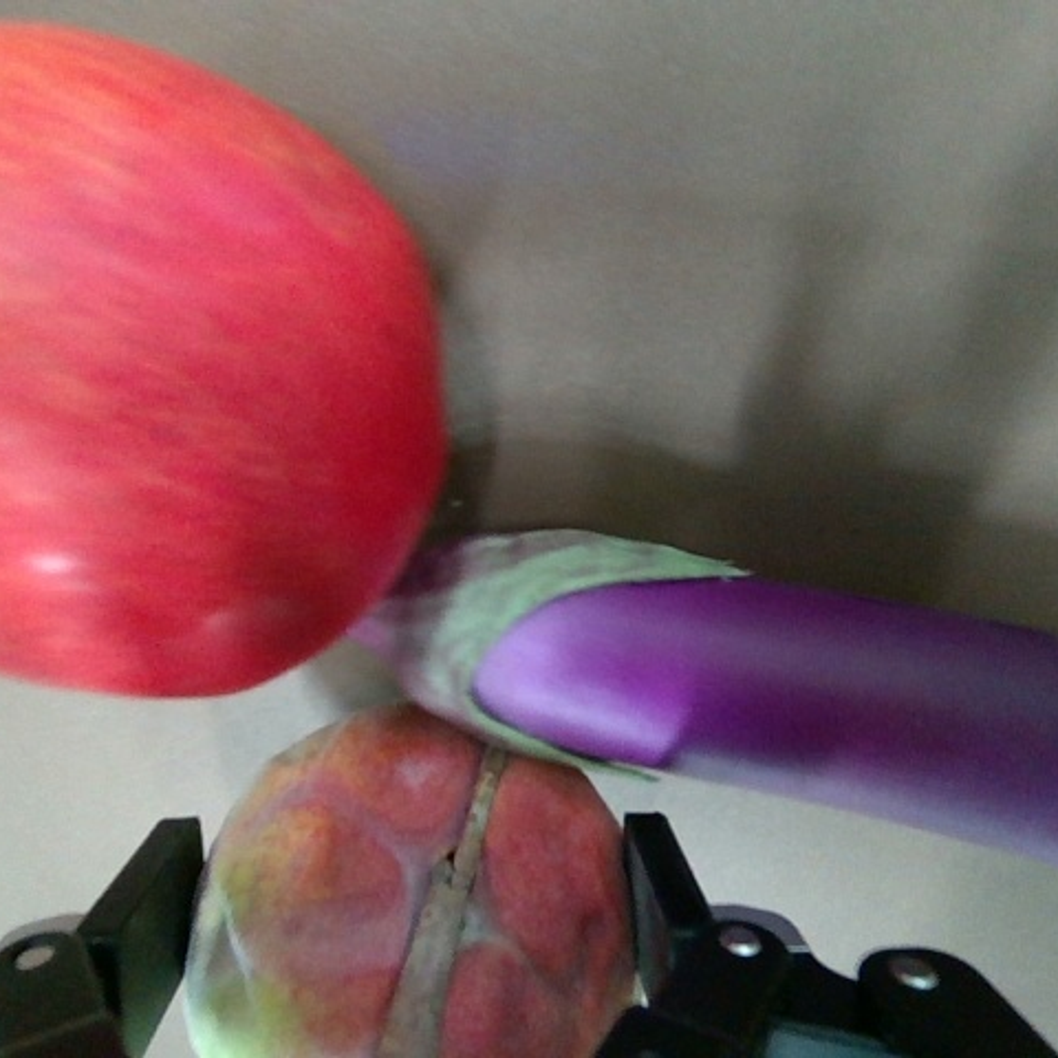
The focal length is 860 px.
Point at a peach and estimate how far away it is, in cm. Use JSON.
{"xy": [338, 884], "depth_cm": 11.8}
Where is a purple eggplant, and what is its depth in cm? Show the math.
Location: (884, 706)
Edges: (756, 787), (801, 587)
Size in the image = √((801 − 756)² + (787 − 587)²) = 205 px
Real size ≈ 3.0 cm
Distance from the camera = focal length × real size / size in the image = 860 × 3.0 / 205 = 12.6 cm
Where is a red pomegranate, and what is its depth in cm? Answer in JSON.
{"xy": [93, 355], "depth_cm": 7.2}
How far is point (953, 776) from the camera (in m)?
0.120
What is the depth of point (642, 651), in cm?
11.9
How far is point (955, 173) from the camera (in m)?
0.111
